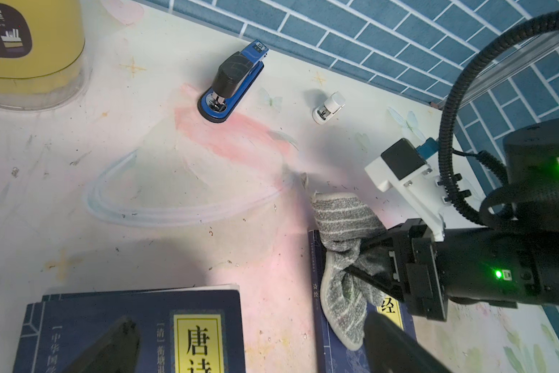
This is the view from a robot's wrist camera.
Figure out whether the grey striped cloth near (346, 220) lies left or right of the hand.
Right

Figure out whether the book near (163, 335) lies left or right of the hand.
Left

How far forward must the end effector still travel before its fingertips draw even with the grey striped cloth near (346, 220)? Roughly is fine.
15 cm

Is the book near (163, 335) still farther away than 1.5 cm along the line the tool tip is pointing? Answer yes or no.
Yes

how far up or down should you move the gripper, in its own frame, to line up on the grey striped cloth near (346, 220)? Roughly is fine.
Down: 7 cm

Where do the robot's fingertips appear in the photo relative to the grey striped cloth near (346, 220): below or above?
Below

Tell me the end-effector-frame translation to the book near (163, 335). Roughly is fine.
Left: 5 cm, down: 6 cm and forward: 3 cm

